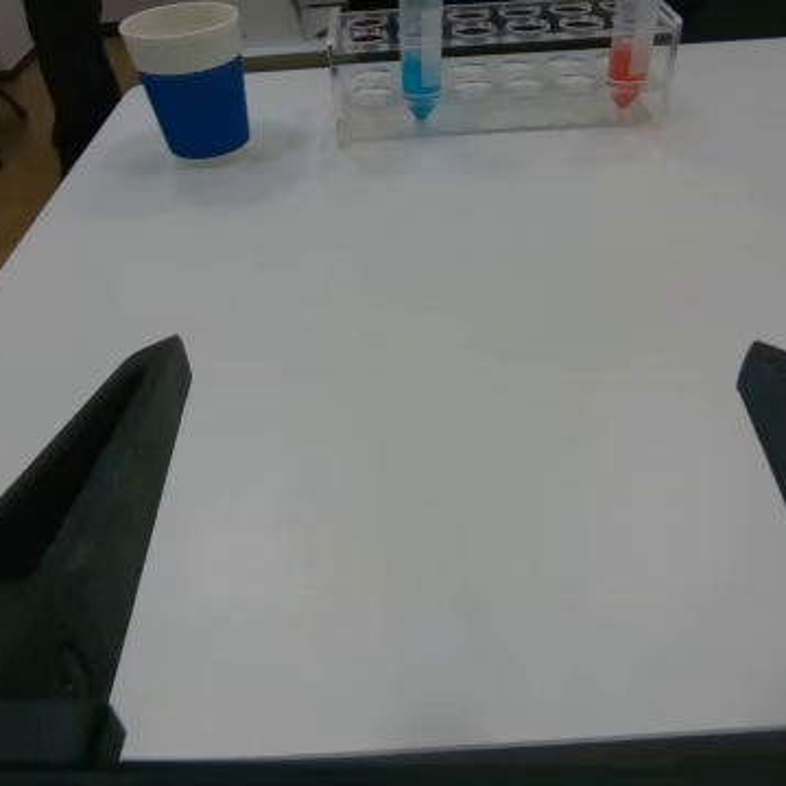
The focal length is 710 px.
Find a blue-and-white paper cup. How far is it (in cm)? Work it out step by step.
Location: (175, 79)
Opposite edges: (144, 87), (244, 76)
Size in pixels = sqrt((244 - 144)**2 + (87 - 76)**2) = 101 px
Actual size ~ 6.6 cm
Depth = focal length * actual size / size in pixels = 710 * 6.6 / 101 = 46.4 cm
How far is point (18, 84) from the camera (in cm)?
274.1
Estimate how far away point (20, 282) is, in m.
0.408
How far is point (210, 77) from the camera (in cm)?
46.0
